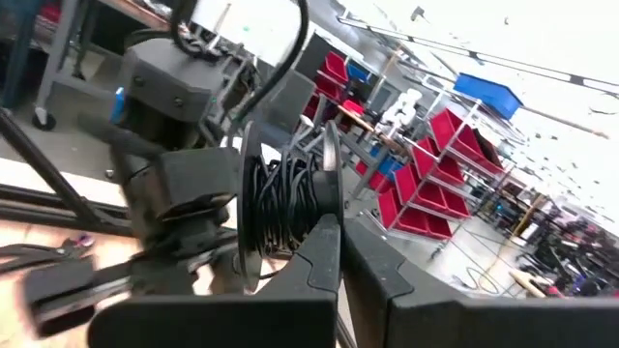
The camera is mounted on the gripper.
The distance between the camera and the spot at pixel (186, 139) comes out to 238 mm.
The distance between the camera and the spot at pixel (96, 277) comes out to 181 mm.
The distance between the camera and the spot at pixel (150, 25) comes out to 1943 mm.
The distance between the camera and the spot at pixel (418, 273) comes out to 67 mm.
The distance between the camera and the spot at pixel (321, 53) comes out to 4539 mm.
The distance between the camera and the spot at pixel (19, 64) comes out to 1839 mm.
